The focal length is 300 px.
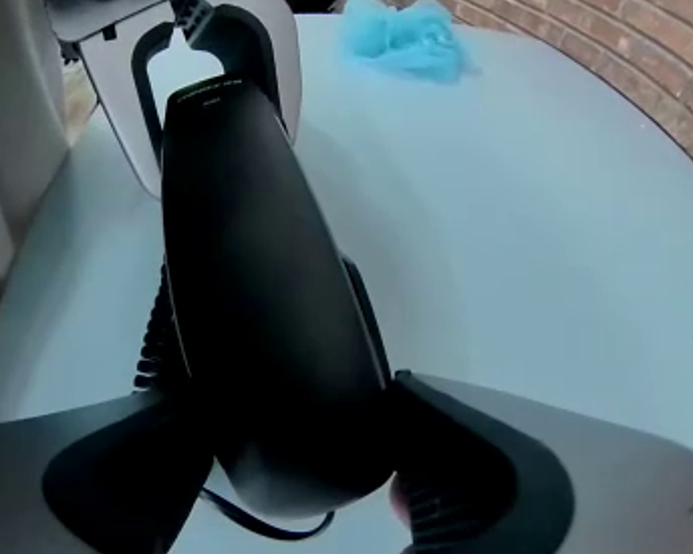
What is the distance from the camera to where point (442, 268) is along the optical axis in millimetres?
160

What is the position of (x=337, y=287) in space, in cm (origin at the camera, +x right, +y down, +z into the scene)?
(-0.3, 0.3, 9.5)

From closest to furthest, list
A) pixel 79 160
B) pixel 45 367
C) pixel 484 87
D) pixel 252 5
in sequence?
pixel 45 367
pixel 252 5
pixel 79 160
pixel 484 87

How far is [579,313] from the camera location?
0.155 meters

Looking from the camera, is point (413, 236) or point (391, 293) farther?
point (413, 236)

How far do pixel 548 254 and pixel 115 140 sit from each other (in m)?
0.313

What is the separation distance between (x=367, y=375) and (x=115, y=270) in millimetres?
135

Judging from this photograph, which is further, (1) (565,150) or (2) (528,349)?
(1) (565,150)

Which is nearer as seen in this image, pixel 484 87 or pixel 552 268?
pixel 552 268

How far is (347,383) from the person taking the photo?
7.9cm

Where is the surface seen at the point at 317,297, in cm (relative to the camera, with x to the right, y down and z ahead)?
(-0.9, 0.6, 9.2)

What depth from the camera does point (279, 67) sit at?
150mm

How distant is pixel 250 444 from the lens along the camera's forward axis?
0.072 metres

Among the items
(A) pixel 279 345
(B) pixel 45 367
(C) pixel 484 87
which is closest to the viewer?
(A) pixel 279 345

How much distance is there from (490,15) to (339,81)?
2.385 feet

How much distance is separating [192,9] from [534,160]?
10.80 inches

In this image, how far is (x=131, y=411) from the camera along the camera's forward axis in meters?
0.059

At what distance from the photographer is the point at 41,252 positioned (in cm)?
12.6

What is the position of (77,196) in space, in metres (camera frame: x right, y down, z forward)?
(-0.172, -0.048, 0.148)

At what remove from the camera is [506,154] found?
22.9cm

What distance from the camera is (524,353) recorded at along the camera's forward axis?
0.458ft

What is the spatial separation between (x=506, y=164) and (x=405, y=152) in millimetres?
85

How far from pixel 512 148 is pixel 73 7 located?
312 mm
